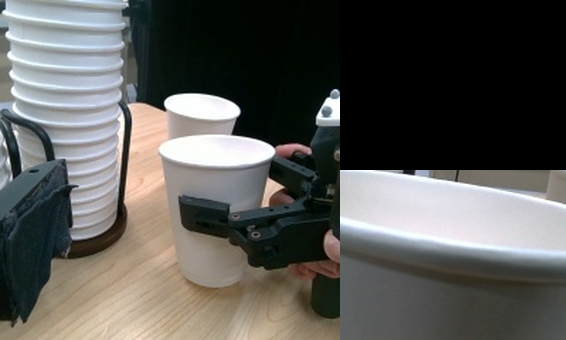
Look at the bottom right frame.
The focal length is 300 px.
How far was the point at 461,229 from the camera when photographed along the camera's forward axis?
0.095 meters

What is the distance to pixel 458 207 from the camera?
9.6 centimetres

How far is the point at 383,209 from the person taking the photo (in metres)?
0.096

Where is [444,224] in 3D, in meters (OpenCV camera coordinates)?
(-0.003, -0.010, 0.096)

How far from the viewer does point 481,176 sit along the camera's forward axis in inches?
62.51

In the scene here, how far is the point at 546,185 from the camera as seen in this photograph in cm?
160.9

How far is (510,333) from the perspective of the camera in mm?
42

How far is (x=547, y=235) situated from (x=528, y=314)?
0.149 feet

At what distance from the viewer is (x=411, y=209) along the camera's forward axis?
3.79 inches

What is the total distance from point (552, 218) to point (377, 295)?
6.0 centimetres

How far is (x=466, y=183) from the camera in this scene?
1.604 meters

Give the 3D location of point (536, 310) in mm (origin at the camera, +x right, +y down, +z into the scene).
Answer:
(10, 7, 42)

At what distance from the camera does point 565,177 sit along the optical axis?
0.493 feet

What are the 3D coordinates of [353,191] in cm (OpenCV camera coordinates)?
(-3.2, -2.1, 9.3)

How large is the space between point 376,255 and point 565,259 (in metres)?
0.022

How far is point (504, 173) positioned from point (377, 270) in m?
1.619

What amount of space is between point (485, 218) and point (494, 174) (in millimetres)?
1553
